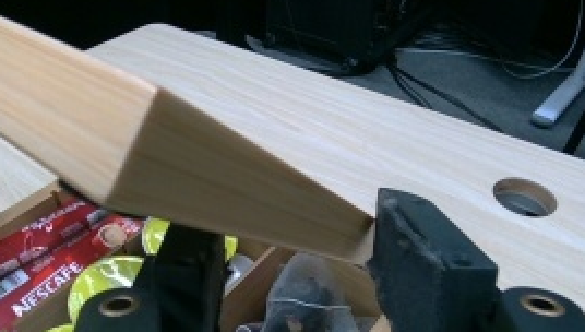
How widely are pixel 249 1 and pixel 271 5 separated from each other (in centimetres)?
8.4

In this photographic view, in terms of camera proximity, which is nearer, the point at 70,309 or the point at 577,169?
the point at 70,309

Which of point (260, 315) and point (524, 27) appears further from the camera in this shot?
point (524, 27)

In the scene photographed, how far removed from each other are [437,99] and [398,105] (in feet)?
4.470

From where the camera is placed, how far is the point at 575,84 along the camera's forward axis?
1.857m

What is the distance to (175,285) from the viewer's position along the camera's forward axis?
0.075 meters

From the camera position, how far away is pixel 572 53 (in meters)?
1.962

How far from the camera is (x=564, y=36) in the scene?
6.503 feet

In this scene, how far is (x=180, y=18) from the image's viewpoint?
1.730 metres

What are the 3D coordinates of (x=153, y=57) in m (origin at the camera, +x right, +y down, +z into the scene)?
(-0.180, -0.139, 0.609)

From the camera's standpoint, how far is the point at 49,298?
0.233 m

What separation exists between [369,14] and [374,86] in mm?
273

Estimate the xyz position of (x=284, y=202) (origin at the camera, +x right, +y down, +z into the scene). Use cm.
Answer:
(-0.1, 0.6, 7.2)

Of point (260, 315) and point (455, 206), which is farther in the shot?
point (455, 206)

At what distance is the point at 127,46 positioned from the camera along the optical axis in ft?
2.086

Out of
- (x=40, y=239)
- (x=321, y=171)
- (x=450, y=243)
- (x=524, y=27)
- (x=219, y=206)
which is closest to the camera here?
(x=219, y=206)

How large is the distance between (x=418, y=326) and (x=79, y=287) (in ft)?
0.656

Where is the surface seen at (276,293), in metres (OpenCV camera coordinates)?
(-0.009, 0.065, 0.238)

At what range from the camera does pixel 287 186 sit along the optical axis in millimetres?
71

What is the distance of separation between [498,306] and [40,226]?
0.254m

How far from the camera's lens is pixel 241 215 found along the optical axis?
65 millimetres

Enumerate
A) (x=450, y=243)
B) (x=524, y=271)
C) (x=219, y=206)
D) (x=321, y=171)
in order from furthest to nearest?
(x=321, y=171)
(x=524, y=271)
(x=450, y=243)
(x=219, y=206)

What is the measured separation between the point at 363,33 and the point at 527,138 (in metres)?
0.663
